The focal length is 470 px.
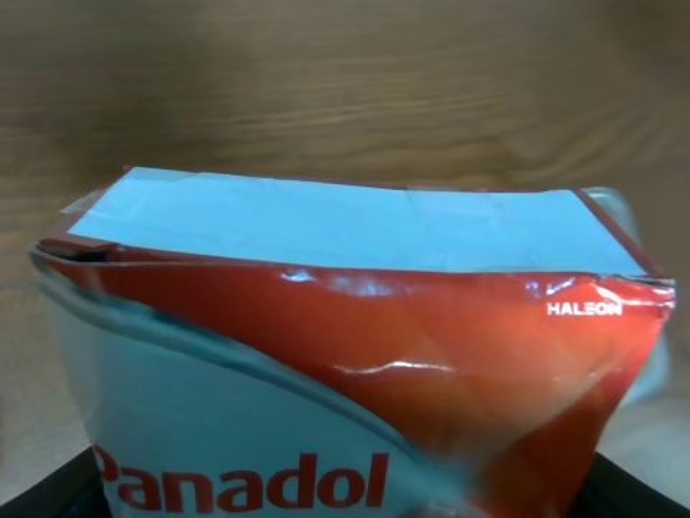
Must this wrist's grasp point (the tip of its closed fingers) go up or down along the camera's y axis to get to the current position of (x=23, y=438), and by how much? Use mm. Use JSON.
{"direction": "down", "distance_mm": 64}

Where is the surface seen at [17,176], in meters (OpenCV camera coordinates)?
(-0.190, -0.048, 0.260)

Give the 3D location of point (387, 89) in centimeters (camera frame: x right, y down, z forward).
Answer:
(3.4, -13.6, 37.9)

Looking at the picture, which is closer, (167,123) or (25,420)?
(25,420)

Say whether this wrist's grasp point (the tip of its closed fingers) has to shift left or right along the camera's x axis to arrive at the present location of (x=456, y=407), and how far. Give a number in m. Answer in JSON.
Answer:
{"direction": "right", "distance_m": 0.018}

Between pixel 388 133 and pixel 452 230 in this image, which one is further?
pixel 388 133

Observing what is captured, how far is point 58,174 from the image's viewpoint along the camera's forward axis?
269 millimetres

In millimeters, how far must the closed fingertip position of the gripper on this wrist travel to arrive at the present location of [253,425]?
44

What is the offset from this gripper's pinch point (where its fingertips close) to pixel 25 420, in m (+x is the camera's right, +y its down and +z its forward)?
(-0.170, 0.055, 0.151)

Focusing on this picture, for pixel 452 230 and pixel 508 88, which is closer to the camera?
pixel 452 230

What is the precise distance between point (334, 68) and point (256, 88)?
0.07m

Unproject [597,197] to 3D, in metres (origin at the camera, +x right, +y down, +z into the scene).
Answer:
(0.244, -0.059, 0.462)

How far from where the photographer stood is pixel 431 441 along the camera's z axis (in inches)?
2.20

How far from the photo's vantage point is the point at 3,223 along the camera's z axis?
254 mm

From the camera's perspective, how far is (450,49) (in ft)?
1.36

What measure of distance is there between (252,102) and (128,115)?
83 millimetres

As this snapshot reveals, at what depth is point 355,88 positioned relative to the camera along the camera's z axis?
0.37 meters

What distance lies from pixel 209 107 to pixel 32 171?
11.6 cm

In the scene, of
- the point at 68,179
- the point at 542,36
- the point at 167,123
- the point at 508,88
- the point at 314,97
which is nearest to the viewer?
the point at 68,179

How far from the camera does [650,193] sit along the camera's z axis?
0.50 metres

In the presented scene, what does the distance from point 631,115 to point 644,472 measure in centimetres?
35.7

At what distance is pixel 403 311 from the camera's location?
0.166 ft

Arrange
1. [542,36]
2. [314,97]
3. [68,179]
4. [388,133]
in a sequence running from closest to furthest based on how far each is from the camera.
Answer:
[68,179] < [314,97] < [388,133] < [542,36]

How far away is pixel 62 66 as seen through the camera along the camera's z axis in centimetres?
27.8

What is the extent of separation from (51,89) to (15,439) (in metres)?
0.20

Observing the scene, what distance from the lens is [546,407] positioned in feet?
0.19
